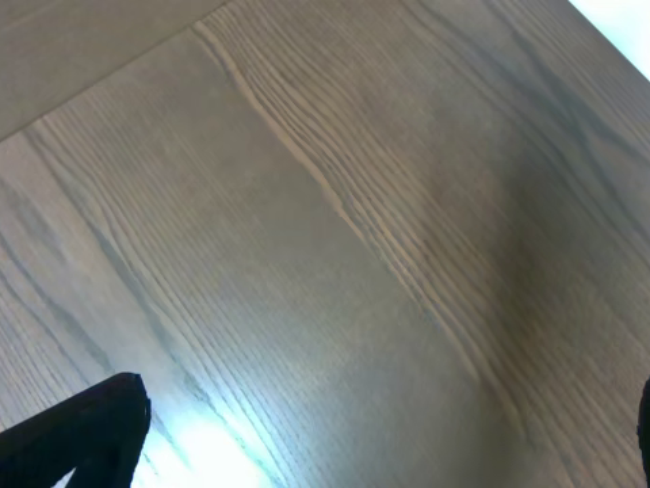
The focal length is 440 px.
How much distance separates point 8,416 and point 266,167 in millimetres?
305

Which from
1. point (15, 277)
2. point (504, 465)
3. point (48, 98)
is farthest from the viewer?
point (48, 98)

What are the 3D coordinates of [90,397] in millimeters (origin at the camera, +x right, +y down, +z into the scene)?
(-44, 29, 86)

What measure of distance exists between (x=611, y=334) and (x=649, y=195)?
0.495 ft

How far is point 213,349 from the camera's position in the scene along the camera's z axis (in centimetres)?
39.4

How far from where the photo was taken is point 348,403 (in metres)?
0.383

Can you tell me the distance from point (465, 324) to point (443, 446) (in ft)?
0.353

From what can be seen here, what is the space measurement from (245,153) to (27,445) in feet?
1.258

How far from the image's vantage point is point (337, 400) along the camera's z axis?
38.3cm

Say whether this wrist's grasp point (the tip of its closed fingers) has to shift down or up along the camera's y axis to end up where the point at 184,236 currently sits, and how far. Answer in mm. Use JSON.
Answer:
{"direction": "up", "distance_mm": 41}

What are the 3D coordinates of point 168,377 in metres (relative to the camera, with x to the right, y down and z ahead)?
(-0.134, 0.115, 0.389)

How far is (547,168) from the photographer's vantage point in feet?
1.414

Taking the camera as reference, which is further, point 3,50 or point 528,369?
point 3,50

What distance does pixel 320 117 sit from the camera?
17.47 inches

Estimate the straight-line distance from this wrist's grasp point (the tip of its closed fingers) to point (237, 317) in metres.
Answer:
0.317

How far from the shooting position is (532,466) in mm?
369

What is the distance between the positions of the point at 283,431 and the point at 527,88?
1.367 feet

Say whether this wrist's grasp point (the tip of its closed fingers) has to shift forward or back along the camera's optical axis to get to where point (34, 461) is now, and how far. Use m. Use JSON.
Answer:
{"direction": "back", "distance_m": 0.022}

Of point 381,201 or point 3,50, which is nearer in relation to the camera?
point 381,201

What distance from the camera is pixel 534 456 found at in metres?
0.371

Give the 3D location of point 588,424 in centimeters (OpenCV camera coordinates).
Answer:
(23.7, 16.3, 37.6)

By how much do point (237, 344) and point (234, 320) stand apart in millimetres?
22

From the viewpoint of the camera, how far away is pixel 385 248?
41.3cm

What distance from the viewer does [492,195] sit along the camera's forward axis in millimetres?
425

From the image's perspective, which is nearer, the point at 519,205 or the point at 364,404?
the point at 364,404

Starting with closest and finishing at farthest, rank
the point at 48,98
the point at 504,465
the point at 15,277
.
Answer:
the point at 504,465
the point at 15,277
the point at 48,98

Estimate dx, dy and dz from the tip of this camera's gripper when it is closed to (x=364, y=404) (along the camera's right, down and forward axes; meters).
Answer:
(0.030, 0.106, 0.287)
